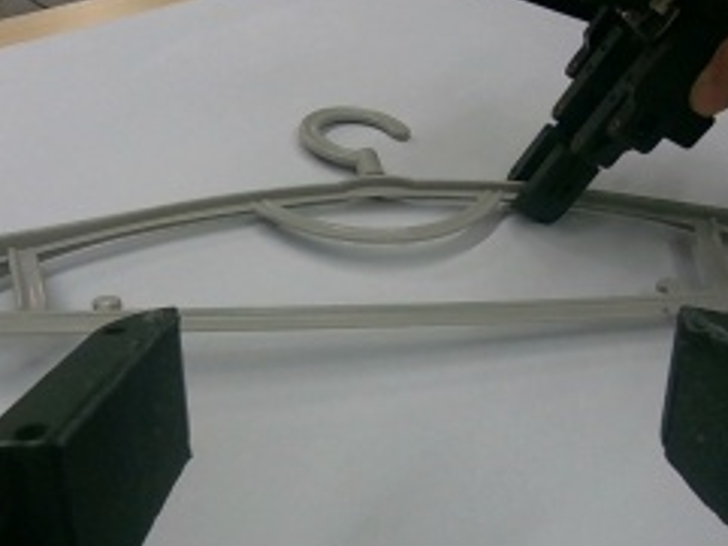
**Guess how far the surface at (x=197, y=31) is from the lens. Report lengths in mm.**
approximately 475 mm

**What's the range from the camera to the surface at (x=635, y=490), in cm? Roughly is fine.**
approximately 22 cm

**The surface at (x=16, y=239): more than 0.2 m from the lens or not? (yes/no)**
yes

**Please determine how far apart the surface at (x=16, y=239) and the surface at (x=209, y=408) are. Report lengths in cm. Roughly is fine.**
approximately 11 cm

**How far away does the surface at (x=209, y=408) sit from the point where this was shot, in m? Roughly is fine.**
approximately 0.23 m

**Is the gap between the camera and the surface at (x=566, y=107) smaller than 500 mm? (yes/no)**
yes

